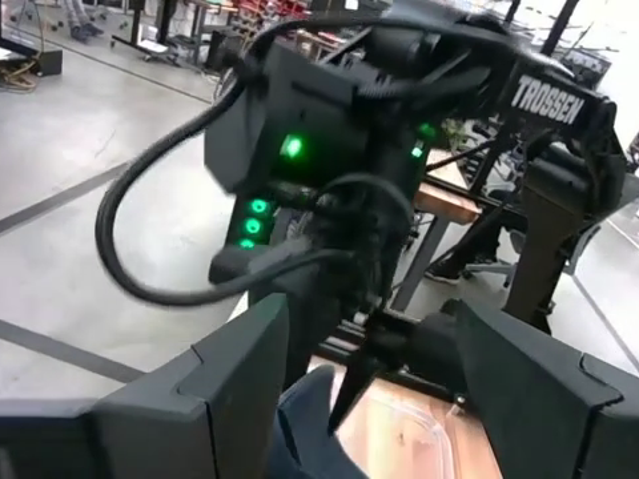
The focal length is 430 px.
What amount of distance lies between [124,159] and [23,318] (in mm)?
1637

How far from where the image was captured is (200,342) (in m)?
0.07

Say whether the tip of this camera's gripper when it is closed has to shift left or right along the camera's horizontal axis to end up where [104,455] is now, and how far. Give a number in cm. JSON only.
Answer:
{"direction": "left", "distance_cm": 3.4}

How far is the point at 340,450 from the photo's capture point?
38.0cm

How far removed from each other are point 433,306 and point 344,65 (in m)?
2.49

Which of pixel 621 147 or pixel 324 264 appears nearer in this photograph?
pixel 324 264

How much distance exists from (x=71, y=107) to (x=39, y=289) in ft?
7.56

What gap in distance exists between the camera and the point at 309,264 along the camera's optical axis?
9.20 inches

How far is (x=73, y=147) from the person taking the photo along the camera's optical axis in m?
2.90

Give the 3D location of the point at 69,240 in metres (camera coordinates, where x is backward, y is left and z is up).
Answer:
(-2.068, 1.163, -0.004)

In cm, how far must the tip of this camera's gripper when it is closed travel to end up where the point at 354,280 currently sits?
13.2

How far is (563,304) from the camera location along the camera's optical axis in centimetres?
309.7

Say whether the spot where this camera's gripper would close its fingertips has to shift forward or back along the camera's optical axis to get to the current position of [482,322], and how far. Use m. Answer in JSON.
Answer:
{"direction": "back", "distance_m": 0.019}

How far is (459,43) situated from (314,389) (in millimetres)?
251

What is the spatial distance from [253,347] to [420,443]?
548 millimetres

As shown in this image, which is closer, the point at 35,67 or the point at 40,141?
the point at 40,141

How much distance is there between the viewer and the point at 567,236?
0.42 m

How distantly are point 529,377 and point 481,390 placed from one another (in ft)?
0.07

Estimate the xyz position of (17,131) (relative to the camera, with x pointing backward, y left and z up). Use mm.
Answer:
(-2859, 1932, 697)

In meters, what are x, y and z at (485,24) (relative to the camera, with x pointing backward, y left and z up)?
(-0.252, -0.099, 0.129)

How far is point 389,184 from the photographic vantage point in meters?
0.25

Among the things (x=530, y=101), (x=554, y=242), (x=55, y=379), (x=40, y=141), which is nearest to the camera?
(x=530, y=101)

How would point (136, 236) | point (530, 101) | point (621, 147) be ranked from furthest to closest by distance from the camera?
1. point (136, 236)
2. point (621, 147)
3. point (530, 101)

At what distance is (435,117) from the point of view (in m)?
0.24

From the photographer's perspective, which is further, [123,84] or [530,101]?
[123,84]

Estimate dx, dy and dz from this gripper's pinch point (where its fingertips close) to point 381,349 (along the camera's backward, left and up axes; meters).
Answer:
(-0.163, -0.024, -0.050)

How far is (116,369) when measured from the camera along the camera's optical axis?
1.53 metres
